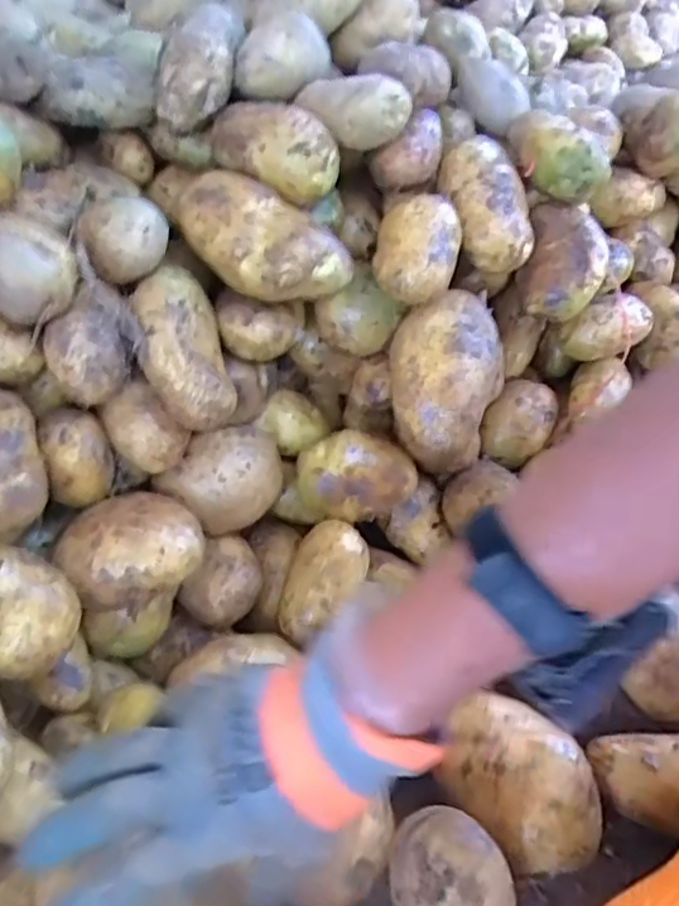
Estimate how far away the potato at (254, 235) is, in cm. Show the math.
Edges: (182, 192), (335, 292)
Actual size ≈ 13.2 cm
Size in the image = sqrt((335 - 182)^2 + (292 - 192)^2) = 183 px
Focal length ≈ 710 px
Distance from the camera = focal length * actual size / size in the image = 710 * 13.2 / 183 = 51.2 cm
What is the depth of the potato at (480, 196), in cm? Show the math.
Edges: (462, 141), (515, 271)
Actual size ≈ 11.1 cm
Size in the image = sqrt((515 - 462)^2 + (271 - 141)^2) = 140 px
Distance from the camera = focal length * actual size / size in the image = 710 * 11.1 / 140 = 56.3 cm
